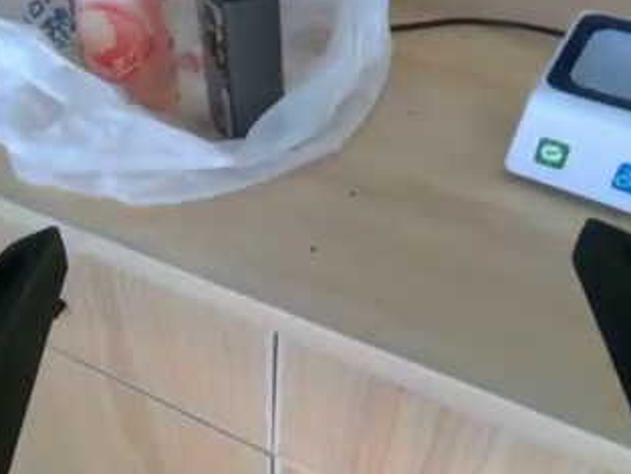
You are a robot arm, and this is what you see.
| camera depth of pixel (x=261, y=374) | 34 centimeters. |
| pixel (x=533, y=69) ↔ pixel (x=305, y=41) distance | 17 centimeters. |
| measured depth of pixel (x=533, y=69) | 49 centimeters. |
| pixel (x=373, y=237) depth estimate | 37 centimeters. |
